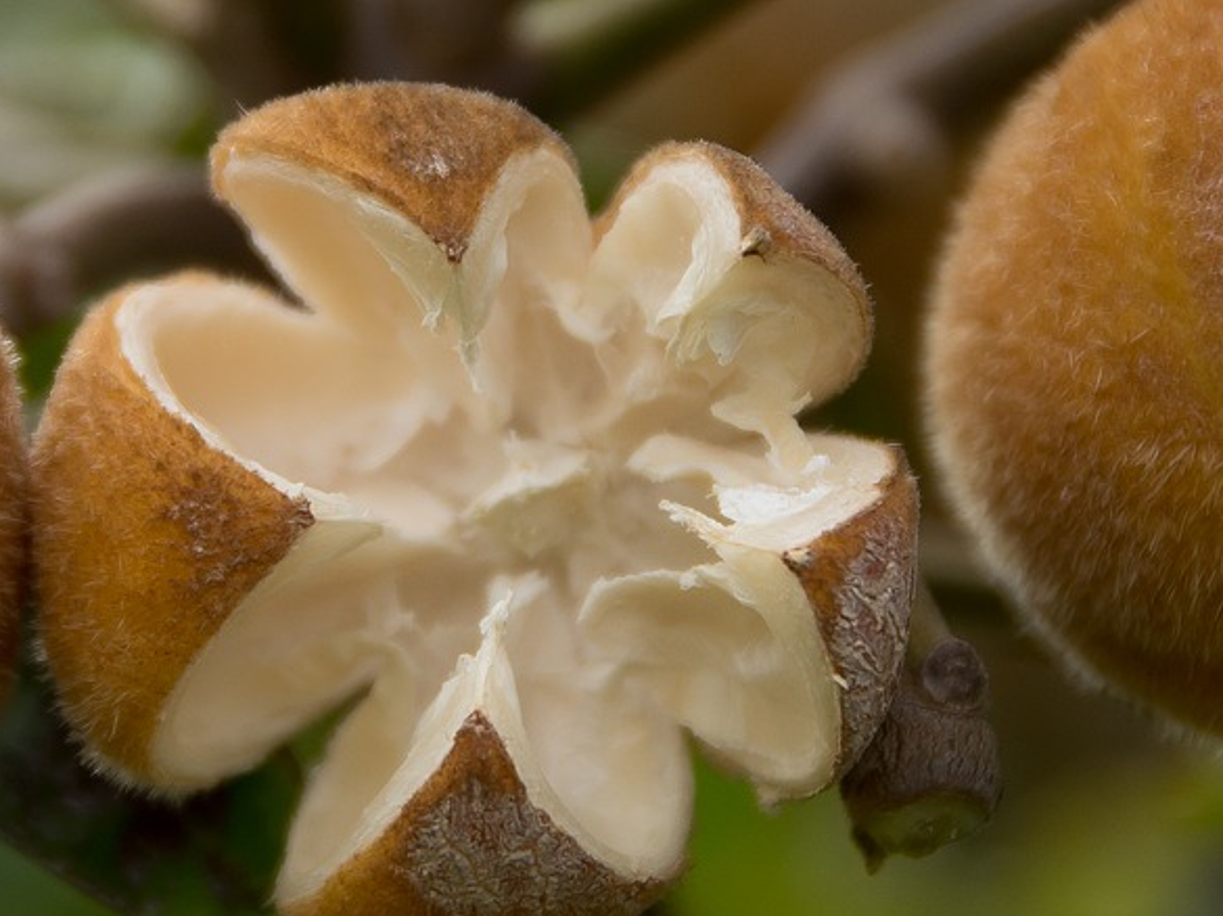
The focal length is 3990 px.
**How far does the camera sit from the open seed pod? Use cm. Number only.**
18.4

